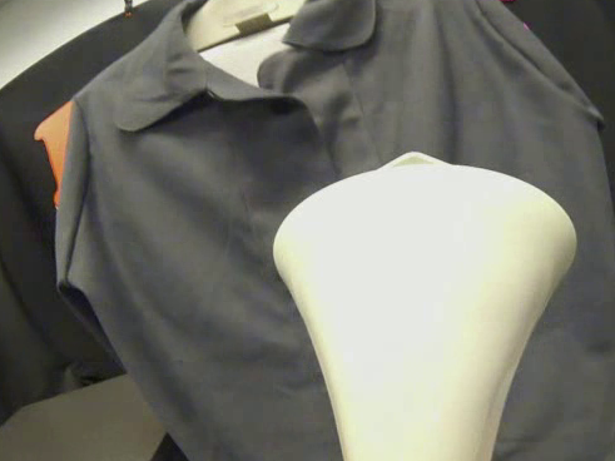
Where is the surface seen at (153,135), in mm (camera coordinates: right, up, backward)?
(-131, 92, -309)

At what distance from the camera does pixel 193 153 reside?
0.991 feet

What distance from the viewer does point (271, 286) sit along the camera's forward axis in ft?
0.976

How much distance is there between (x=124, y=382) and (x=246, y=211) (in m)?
0.487

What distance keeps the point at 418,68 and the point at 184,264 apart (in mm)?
247

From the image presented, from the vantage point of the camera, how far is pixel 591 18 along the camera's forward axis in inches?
31.54

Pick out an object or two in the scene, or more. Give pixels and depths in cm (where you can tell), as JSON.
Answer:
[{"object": "grey shirt", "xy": [191, 242], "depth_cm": 30.6}, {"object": "cream garment steamer", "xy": [423, 342], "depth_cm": 9.6}, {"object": "hanger", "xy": [248, 3]}]

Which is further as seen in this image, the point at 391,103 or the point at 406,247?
the point at 391,103

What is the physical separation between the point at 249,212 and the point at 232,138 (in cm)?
6.6

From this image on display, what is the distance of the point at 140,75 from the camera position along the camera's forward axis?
0.324 metres

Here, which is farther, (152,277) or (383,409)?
(152,277)

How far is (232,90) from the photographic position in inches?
11.38

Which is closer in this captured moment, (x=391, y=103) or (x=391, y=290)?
(x=391, y=290)

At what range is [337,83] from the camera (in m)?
0.293

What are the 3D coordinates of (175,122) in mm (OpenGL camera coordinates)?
(-111, 102, -304)

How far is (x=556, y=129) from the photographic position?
0.261 metres

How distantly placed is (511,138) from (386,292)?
23.3cm

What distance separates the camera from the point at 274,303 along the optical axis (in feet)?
0.977
